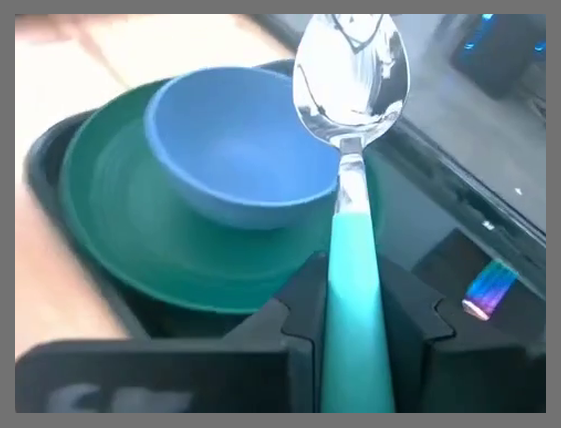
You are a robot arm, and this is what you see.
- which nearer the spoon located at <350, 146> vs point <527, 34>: the spoon located at <350, 146>
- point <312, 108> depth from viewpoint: 12.9 centimetres
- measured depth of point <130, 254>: 25.8 centimetres
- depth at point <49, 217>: 28.2 centimetres
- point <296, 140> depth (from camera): 32.4 centimetres
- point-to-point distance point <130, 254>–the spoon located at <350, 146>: 19.3 centimetres
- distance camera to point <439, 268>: 31.7 centimetres
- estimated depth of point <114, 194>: 28.3 centimetres
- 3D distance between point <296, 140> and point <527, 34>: 312.8 centimetres
